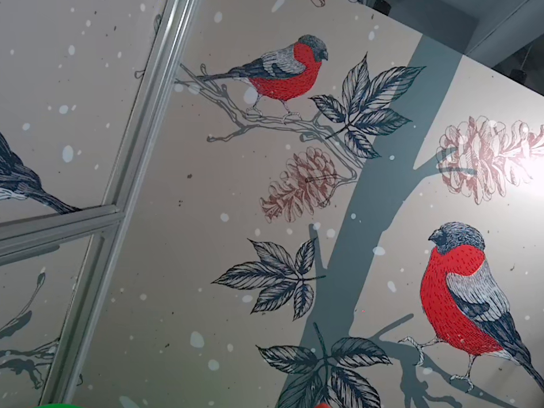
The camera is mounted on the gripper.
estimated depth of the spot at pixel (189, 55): 0.80 m
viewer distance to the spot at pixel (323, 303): 0.80 m
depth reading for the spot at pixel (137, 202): 0.85 m
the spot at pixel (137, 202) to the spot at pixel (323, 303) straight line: 0.41 m
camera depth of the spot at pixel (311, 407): 0.83 m
